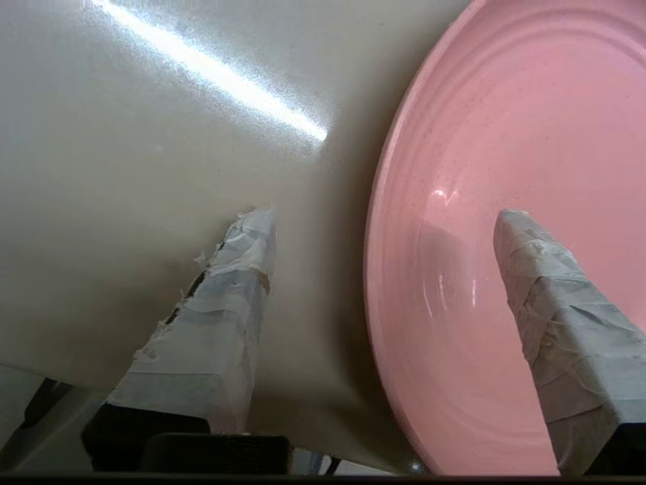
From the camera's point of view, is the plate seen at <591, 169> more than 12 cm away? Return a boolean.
true
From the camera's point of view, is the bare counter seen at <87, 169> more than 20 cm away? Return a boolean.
false
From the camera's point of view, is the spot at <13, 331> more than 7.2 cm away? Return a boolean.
true
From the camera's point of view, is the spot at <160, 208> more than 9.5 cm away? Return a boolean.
true
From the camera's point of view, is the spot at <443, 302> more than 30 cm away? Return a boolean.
false
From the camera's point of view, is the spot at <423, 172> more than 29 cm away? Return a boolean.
false
